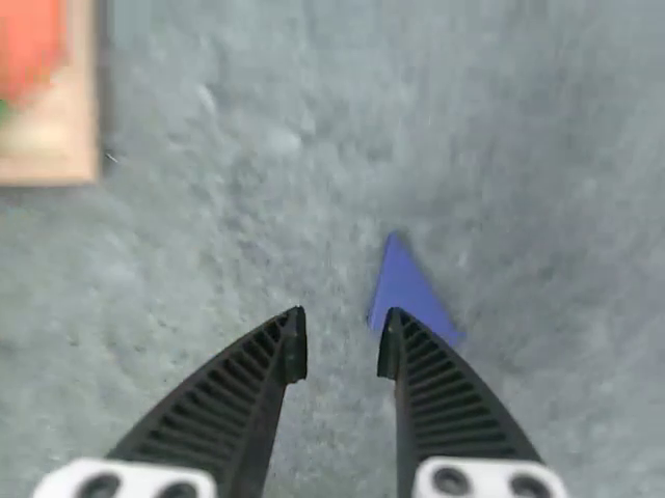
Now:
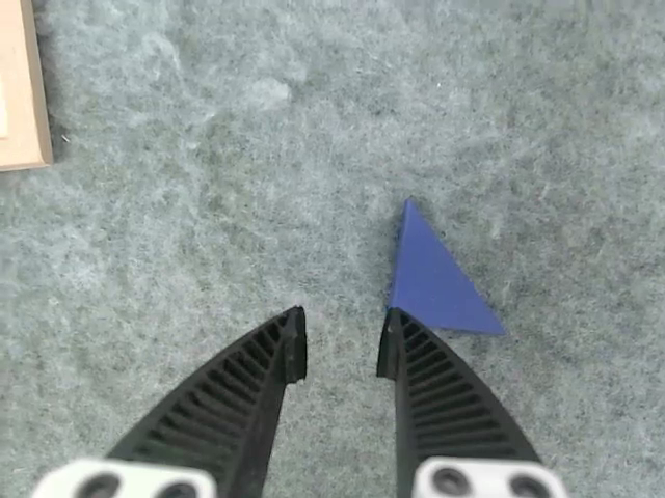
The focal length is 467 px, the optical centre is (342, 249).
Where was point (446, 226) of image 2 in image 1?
[421, 255]
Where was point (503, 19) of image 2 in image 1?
[480, 90]
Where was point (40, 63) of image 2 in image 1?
[97, 97]
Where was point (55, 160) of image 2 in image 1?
[103, 176]
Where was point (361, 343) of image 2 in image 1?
[344, 346]
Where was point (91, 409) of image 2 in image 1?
[116, 386]
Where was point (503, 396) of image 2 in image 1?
hidden
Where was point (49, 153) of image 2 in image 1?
[99, 172]
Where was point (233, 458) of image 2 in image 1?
on the gripper
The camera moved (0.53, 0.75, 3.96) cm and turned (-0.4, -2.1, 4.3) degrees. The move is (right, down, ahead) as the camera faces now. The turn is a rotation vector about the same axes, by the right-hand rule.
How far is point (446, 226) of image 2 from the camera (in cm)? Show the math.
In image 1: (421, 255)
Lens distortion: small
Without the rotation = (421, 255) rotated by (0.4, 2.1, -4.3) degrees = (439, 245)
Shift in y = 245 - 226 = 19 px
Pixels from centre = 245 - 249 = -4 px
Depth = (focal length * move down - pixels from centre * move ahead) / shift = (467 * 0.75 - (-4) * 3.96) / 19 = (350.25 - (-15.84)) / 19 = 366.09 / 19 = 19.3 cm
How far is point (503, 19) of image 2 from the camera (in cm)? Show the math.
In image 1: (480, 90)
Lens distortion: small
Without the rotation = (480, 90) rotated by (0.4, 2.1, -4.3) degrees = (487, 74)
Shift in y = 74 - 19 = 55 px
Pixels from centre = 74 - 249 = -175 px
Depth = (focal length * move down - pixels from centre * move ahead) / shift = (467 * 0.75 - (-175) * 3.96) / 55 = (350.25 - (-693)) / 55 = 1043.25 / 55 = 19.0 cm
